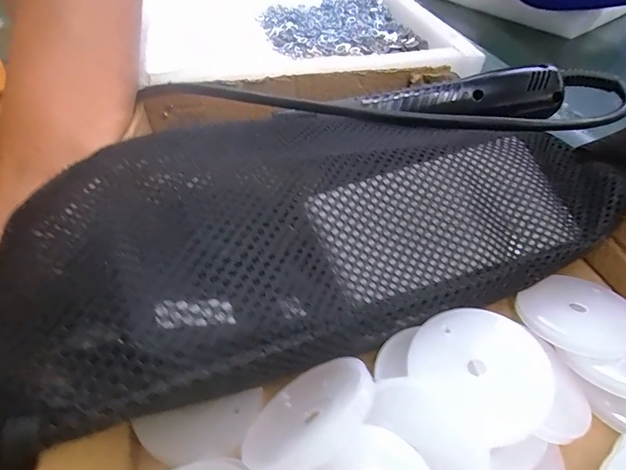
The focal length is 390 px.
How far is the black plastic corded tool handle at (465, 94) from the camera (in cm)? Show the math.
Edge pixels: (359, 100), (563, 99)
Physical size ~ 13.9 cm
Size in pixels = sqrt((563 - 359)**2 + (100 - 99)**2) = 204 px
Depth = focal length * physical size / size in pixels = 390 * 13.9 / 204 = 26.6 cm
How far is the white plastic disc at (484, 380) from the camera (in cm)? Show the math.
Edge pixels: (429, 319), (544, 420)
Physical size ~ 5.9 cm
Size in pixels = sqrt((544 - 429)**2 + (420 - 319)**2) = 153 px
Depth = focal length * physical size / size in pixels = 390 * 5.9 / 153 = 15.0 cm
